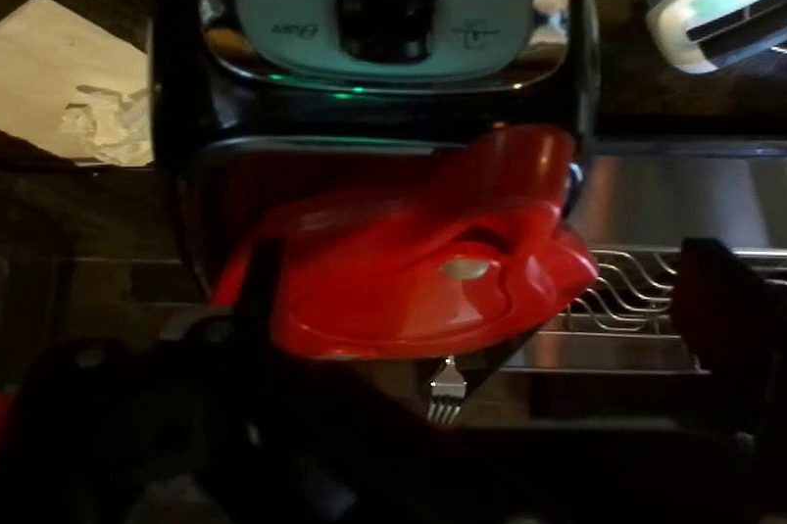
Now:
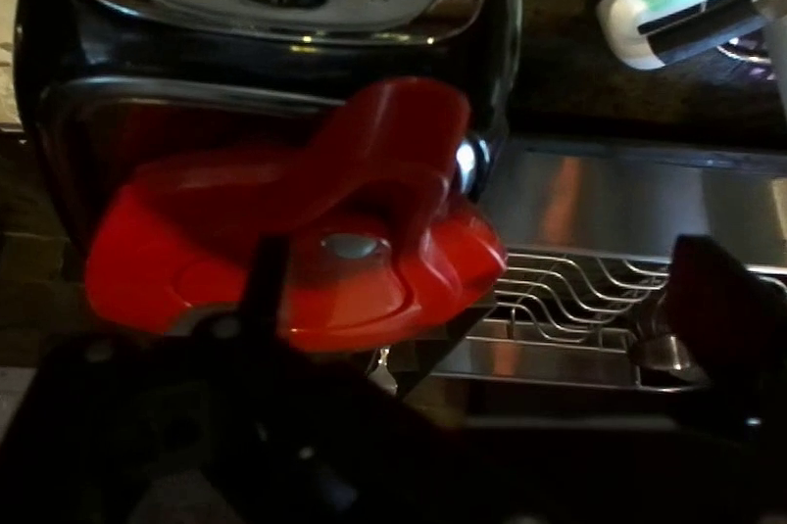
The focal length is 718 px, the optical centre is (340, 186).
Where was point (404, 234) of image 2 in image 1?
[513, 256]
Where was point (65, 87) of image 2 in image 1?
[205, 149]
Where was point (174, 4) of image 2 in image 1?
[297, 68]
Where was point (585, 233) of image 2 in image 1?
[636, 229]
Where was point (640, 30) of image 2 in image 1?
[690, 36]
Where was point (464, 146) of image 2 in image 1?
[566, 175]
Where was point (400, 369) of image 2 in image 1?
[472, 367]
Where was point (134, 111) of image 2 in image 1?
[265, 163]
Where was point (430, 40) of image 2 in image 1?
[524, 84]
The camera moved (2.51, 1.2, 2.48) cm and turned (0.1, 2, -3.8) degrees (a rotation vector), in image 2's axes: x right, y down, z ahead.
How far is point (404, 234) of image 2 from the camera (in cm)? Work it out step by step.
In image 1: (513, 256)
Lens distortion: small
Without the rotation = (513, 256) rotated by (-0.1, -2, 3.8) degrees = (482, 267)
Disparity in x = 482 − 404 = 78 px
Pixels from centre = 482 − 340 = 142 px
Depth = (focal length × move right − pixels from centre × move ahead) ÷ disparity = (718 × 2.51 − 142 × 2.48) ÷ 78 = (1802.18 − 352.16) ÷ 78 = 1450.02 ÷ 78 = 18.6 cm
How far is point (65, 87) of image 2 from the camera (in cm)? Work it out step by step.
In image 1: (205, 149)
Lens distortion: small
Without the rotation = (205, 149) rotated by (-0.1, -2, 3.8) degrees = (182, 140)
Disparity in x = 182 − 65 = 117 px
Pixels from centre = 182 − 340 = -158 px
Depth = (focal length × move right − pixels from centre × move ahead) ÷ disparity = (718 × 2.51 − (-158) × 2.48) ÷ 117 = (1802.18 − (-391.84)) ÷ 117 = 2194.02 ÷ 117 = 18.8 cm
